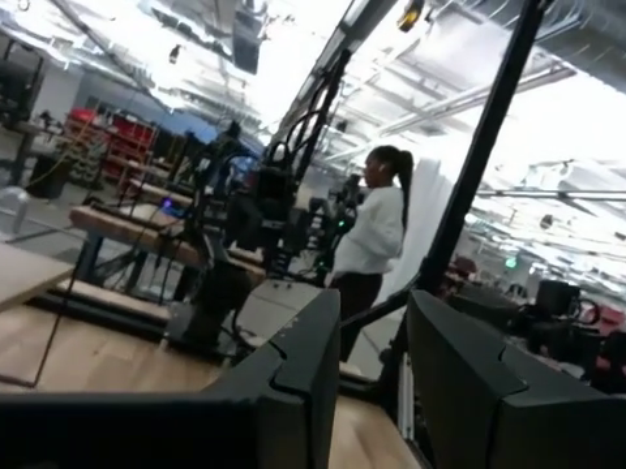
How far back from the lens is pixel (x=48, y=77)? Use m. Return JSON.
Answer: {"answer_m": 5.54}
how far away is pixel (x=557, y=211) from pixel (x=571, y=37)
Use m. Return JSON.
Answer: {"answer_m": 3.10}
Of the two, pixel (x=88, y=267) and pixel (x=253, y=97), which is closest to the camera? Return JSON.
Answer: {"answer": "pixel (x=88, y=267)"}
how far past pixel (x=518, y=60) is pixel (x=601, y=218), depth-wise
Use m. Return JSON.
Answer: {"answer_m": 4.22}
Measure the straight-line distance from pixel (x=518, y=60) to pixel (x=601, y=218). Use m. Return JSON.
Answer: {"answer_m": 5.31}
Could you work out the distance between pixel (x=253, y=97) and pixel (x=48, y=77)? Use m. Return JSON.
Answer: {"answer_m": 2.56}
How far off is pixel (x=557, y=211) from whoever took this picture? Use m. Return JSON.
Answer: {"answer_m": 5.08}
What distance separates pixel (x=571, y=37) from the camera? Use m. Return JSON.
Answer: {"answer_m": 2.50}
